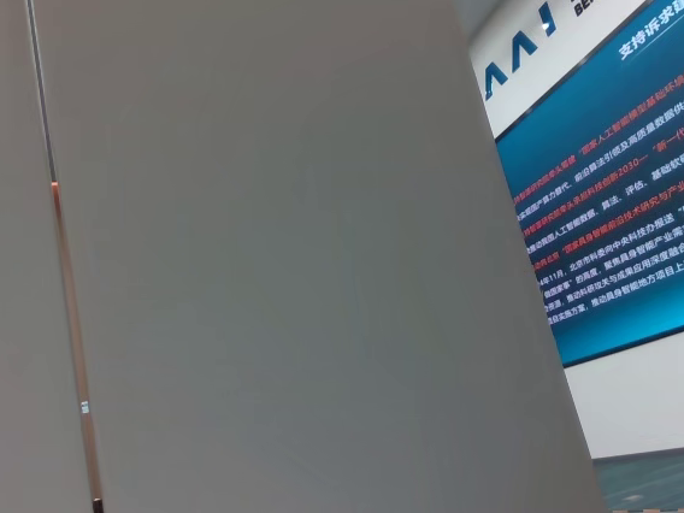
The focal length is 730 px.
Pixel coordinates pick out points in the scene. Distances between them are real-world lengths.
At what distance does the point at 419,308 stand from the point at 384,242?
0.063 meters

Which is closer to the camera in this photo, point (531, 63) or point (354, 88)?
point (354, 88)

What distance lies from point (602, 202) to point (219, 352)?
205.88 inches

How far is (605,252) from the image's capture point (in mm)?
5378

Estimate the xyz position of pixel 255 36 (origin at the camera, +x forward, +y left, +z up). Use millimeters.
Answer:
(628, 74, 189)

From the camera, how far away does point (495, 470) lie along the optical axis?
1.936 ft

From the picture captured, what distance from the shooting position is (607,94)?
519.3cm

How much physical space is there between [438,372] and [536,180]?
5.448 meters

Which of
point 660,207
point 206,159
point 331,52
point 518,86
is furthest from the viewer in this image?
point 518,86

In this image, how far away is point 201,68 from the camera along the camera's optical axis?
23.42 inches

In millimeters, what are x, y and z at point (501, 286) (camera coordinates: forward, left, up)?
(657, -143, -27)

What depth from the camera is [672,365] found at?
4847 millimetres

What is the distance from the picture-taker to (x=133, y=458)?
47.2 cm

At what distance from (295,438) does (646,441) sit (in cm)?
508.1

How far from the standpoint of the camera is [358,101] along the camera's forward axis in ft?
2.147

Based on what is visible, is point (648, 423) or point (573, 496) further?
point (648, 423)

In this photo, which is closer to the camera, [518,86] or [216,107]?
[216,107]

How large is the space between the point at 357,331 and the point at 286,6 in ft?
0.979

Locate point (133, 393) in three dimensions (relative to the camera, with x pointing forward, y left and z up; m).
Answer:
(0.486, 0.139, -0.091)

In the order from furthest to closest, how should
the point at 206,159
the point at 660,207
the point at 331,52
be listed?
the point at 660,207
the point at 331,52
the point at 206,159

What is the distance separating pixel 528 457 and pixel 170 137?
0.388 meters

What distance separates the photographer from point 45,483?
445 millimetres

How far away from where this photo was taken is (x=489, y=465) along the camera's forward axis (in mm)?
590
